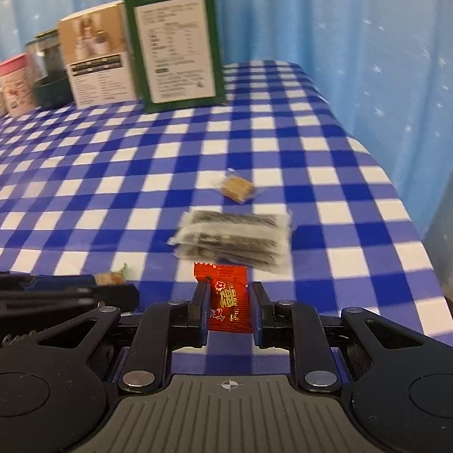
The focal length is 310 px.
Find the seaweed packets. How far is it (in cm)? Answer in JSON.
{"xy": [234, 239], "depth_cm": 22.0}
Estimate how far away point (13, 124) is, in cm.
54.1
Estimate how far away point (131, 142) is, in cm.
38.3
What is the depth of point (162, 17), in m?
0.358
